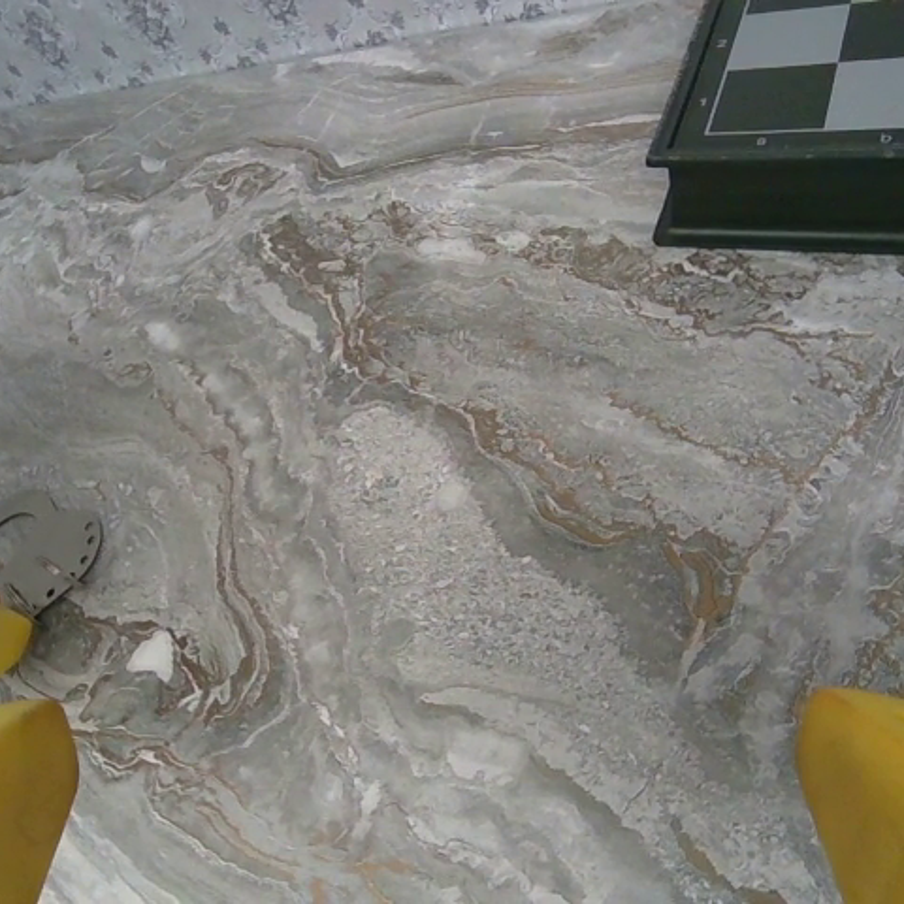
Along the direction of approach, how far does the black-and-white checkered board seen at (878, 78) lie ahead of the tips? 23.0 cm.
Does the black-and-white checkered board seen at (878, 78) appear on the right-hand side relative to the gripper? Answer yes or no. Yes
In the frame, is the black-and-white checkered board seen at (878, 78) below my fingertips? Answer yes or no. No.
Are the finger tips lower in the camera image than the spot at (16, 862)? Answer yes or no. No.
